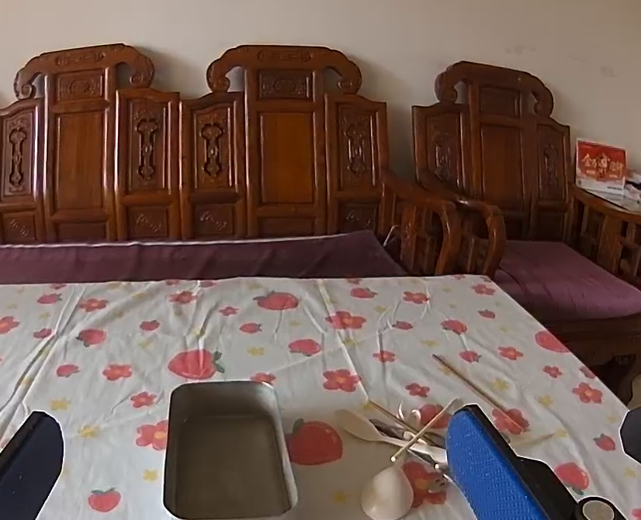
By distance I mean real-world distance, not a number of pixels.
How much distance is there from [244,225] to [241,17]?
0.727 m

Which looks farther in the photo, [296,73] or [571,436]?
[296,73]

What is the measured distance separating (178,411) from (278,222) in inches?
43.48

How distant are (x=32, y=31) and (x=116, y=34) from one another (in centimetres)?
32.5

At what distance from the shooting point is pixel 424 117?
64.23 inches

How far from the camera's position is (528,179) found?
171.5cm

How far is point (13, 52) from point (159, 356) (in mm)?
1415

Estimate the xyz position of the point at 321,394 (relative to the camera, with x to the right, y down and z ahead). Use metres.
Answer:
(0.004, 0.180, 0.623)

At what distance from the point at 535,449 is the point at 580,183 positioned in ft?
5.167

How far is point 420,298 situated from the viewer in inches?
36.81

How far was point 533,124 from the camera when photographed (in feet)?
5.544

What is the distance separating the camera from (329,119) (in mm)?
1571

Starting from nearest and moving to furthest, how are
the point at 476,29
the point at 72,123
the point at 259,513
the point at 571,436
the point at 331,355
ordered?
the point at 259,513
the point at 571,436
the point at 331,355
the point at 72,123
the point at 476,29

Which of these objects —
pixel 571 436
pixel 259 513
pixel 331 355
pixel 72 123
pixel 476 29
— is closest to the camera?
pixel 259 513

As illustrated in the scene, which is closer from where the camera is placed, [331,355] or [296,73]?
[331,355]

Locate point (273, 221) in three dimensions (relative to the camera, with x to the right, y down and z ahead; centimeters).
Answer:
(-15.5, -12.9, 158.5)

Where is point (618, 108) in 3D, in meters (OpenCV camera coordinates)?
(1.365, -0.685, 1.778)

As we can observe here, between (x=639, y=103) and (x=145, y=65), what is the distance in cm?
212.4

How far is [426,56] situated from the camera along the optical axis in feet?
5.303

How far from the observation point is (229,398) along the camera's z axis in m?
0.551

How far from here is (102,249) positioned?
139.9cm

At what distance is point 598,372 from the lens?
1.318 m

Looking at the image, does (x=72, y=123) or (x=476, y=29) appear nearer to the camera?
(x=72, y=123)
